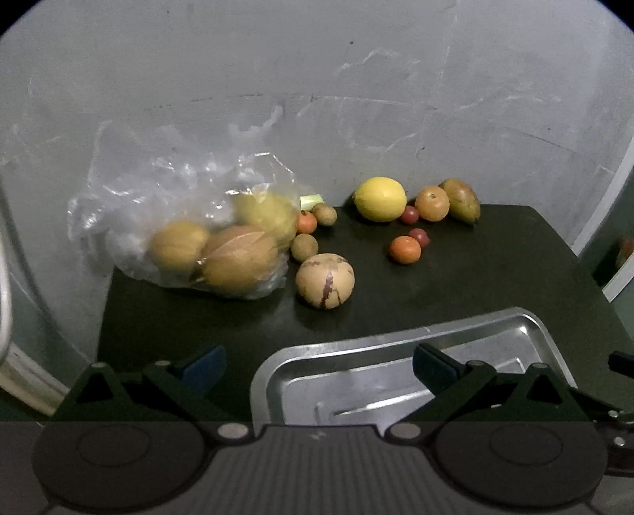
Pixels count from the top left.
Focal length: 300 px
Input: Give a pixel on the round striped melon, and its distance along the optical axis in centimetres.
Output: <325, 280>, 22 cm
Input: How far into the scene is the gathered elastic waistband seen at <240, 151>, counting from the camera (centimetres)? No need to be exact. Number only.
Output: not found
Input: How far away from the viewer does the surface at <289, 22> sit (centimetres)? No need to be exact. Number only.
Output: 18
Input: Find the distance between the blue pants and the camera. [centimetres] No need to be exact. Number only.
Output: can't see any blue pants
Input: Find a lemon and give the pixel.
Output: <379, 199>
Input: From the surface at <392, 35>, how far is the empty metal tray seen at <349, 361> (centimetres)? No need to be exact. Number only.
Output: 30
